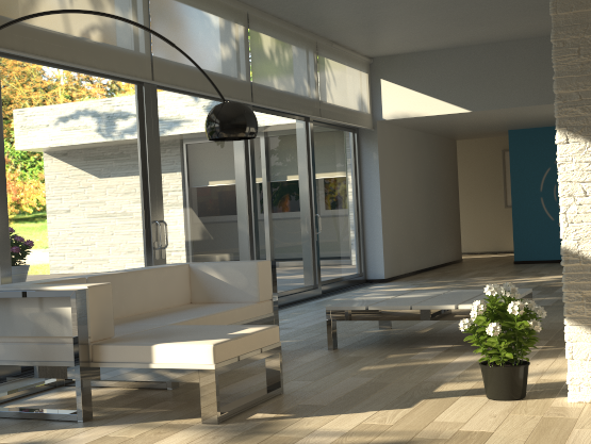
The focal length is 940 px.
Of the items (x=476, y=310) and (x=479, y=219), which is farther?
(x=479, y=219)

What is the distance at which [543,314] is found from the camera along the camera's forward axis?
4.66 m

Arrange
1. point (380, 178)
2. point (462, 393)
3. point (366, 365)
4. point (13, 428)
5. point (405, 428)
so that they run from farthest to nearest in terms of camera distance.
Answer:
point (380, 178), point (366, 365), point (462, 393), point (13, 428), point (405, 428)

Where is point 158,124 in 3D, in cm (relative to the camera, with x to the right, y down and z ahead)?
(-112, -80, 765)

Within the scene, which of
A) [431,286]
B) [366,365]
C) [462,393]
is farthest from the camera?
[431,286]

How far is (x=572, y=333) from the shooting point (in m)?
4.46

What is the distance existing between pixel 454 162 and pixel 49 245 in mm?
11629

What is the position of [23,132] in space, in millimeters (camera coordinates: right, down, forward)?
(-1780, -586, 6138)

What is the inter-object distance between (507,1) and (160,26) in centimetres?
398

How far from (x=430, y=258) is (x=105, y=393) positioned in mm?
10402

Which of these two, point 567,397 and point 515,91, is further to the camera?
point 515,91

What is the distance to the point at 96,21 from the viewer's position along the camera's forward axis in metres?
6.86

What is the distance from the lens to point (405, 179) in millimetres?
14003

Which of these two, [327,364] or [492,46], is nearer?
[327,364]

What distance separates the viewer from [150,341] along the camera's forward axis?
15.0ft

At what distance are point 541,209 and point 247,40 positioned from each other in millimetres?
7740

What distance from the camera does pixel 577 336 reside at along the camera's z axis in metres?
4.45

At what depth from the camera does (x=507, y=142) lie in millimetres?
19385

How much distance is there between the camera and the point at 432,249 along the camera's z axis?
15319 mm

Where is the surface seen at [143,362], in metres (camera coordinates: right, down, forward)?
(-0.73, 0.67, 4.47)

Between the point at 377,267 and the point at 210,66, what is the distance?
5180 millimetres

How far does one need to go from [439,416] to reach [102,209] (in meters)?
3.50

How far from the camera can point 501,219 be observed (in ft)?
63.9
